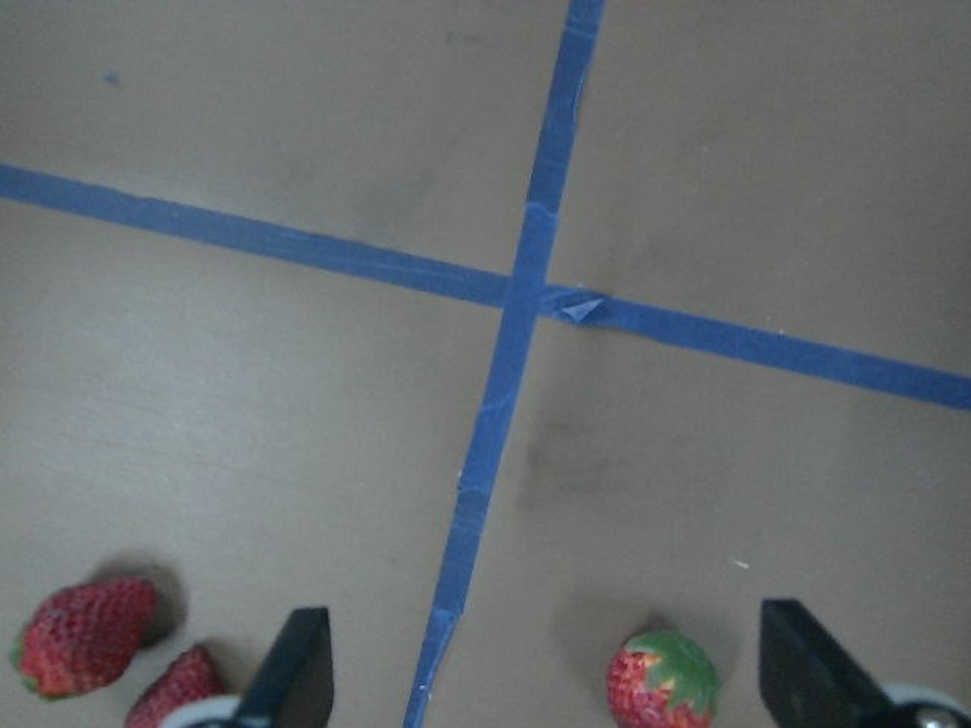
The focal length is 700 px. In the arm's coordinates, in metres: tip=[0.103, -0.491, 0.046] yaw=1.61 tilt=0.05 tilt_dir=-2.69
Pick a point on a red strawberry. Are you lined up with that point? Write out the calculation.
Red strawberry: at (662, 678)
Going straight down, the gripper lands at: (532, 542)
Error right in the image: about 0.034 m
Error up in the image: about -0.032 m
Image right, in the arm's axes = (cos(yaw), sin(yaw)) = (cos(1.61), sin(1.61)) = (-0.039, 0.999)
Image up, in the arm's axes = (-sin(yaw), cos(yaw)) = (-0.999, -0.039)
Move = error right * image right + error up * image up = 0.034 * (-0.039, 0.999) + (-0.032) * (-0.999, -0.039) = (0.031, 0.035) m
Goal = tip + move = (0.103, -0.491) + (0.031, 0.035) = (0.134, -0.456) m
Distance to move = sqrt(0.031^2 + 0.035^2) = 0.047 m
Lined up (within 0.02 m)? 0.047 >= 0.02, so no
